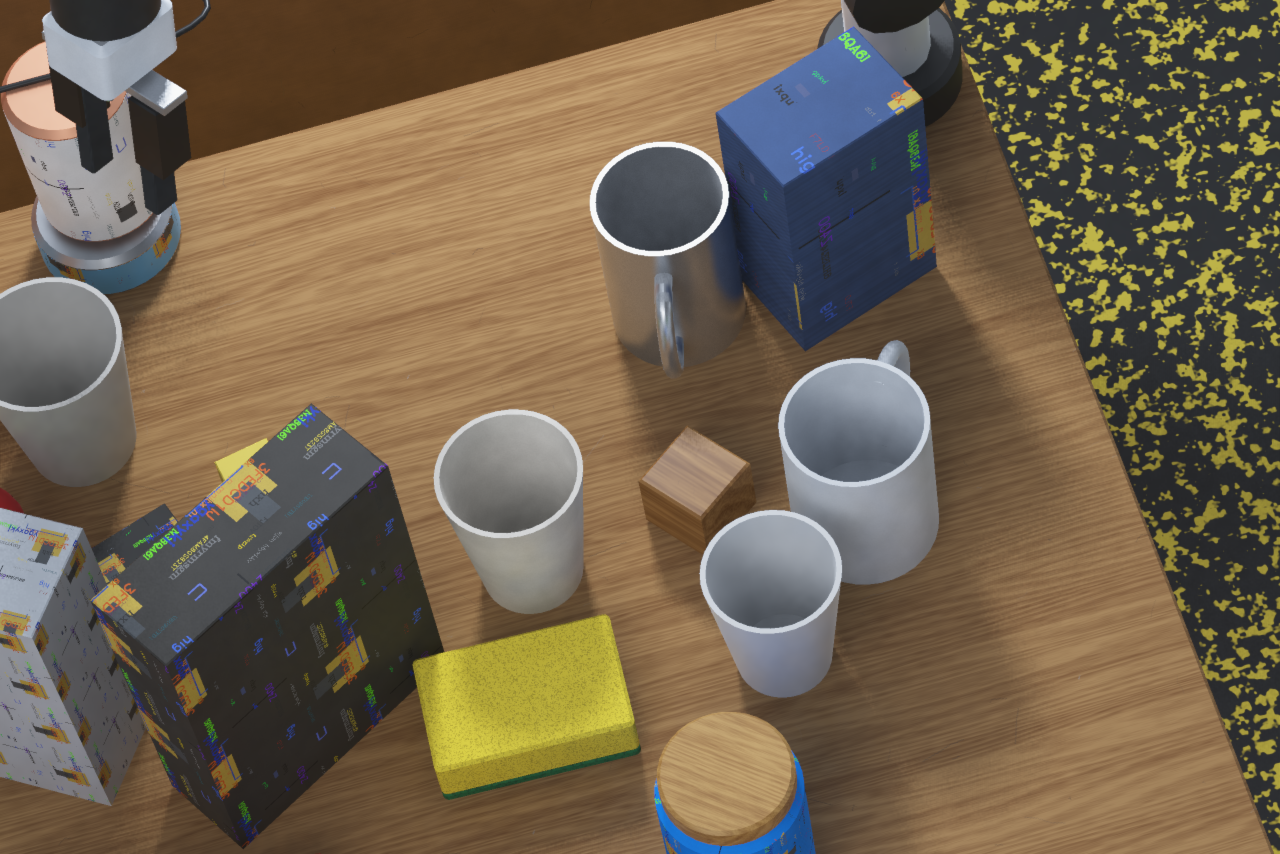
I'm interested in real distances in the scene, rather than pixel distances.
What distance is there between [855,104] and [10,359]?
1.668ft

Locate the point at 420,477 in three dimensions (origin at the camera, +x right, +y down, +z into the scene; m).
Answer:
(-0.126, 0.029, 2.378)

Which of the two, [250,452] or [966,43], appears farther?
[966,43]

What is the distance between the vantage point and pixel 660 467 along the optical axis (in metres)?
2.311

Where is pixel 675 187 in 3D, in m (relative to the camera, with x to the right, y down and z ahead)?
(0.020, -0.137, 2.375)

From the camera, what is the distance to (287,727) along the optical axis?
221.9 centimetres

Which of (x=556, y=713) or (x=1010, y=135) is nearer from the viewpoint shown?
(x=556, y=713)

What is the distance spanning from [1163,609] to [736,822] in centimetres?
32.6

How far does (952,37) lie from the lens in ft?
8.071

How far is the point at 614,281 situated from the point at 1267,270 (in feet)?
3.504

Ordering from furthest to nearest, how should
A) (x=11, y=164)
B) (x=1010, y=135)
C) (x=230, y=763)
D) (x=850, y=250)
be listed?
(x=1010, y=135)
(x=11, y=164)
(x=850, y=250)
(x=230, y=763)

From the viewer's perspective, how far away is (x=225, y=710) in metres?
2.158

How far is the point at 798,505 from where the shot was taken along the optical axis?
7.455 ft

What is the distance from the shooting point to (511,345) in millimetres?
2419

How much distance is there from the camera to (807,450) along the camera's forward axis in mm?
2312

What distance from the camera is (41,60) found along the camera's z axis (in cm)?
238.4

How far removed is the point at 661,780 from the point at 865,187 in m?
0.392
